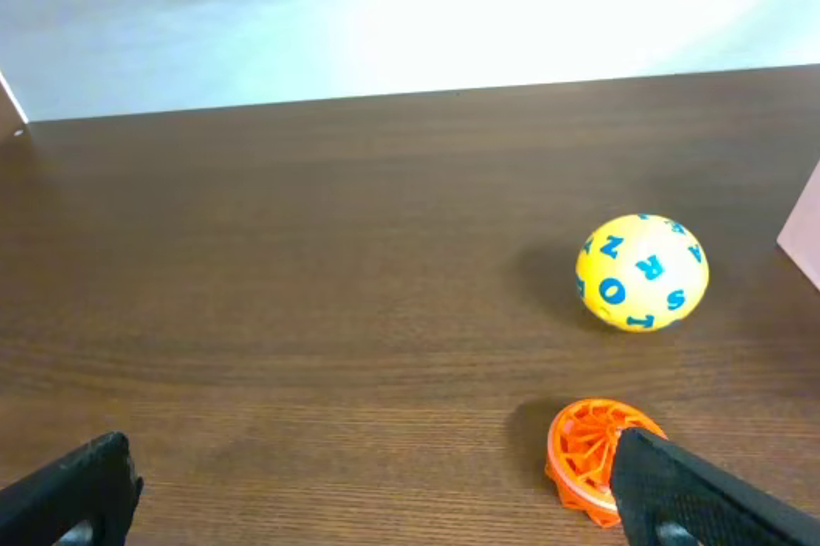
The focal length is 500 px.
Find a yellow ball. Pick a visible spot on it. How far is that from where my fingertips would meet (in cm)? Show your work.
Where the fingertips would meet: at (375, 457), depth ≈ 9.5 cm
Yellow ball: at (641, 260), depth ≈ 25.3 cm
Ahead = object depth - fingertip depth = 25.3 - 9.5 = 15.8 cm
Right of the fingertips ≈ 13.3 cm
Down from the fingertips ≈ -4.4 cm
Straight-line distance = √(ahead² + right² + down²) = √(15.8² + 13.3² + (-4.4)²) = 21.1 cm
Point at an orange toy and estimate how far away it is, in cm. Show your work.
Position in the image: (591, 419)
Edges: (566, 507), (623, 404)
Size in the image = √((623 - 566)² + (507 - 404)²) = 118 px
Physical size ≈ 5.3 cm
Depth = focal length × physical size / size in the image = 500 × 5.3 / 118 = 22.5 cm
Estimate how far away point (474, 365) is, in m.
0.286
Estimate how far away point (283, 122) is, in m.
0.563
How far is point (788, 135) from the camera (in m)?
0.431
